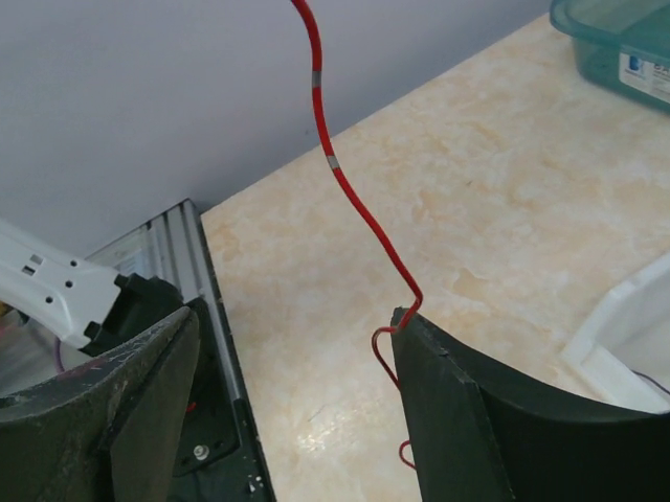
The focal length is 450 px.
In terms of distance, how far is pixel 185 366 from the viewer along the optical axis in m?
0.128

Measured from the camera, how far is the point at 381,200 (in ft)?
1.803

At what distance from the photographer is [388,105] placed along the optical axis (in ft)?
2.355

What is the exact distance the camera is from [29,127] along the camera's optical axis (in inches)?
21.43

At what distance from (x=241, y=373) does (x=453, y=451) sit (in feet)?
1.351

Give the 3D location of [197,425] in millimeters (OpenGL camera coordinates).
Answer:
(-136, -172, -436)

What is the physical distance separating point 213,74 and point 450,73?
0.332 meters

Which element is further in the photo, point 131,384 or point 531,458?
point 131,384

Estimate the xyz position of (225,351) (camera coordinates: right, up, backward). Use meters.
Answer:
(-0.121, -0.111, -0.491)

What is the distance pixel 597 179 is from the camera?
46.3cm

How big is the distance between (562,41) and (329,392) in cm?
54.3

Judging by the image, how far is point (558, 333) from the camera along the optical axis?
0.385 meters

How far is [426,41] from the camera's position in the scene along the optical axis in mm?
675

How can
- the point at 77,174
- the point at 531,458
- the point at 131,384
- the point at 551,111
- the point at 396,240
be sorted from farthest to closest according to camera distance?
the point at 77,174 > the point at 551,111 > the point at 396,240 > the point at 131,384 > the point at 531,458

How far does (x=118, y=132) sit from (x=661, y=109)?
63.2cm

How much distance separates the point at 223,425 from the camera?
0.429 m

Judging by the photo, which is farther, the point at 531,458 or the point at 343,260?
the point at 343,260

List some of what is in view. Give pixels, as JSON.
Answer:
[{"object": "red cable", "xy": [357, 204]}]
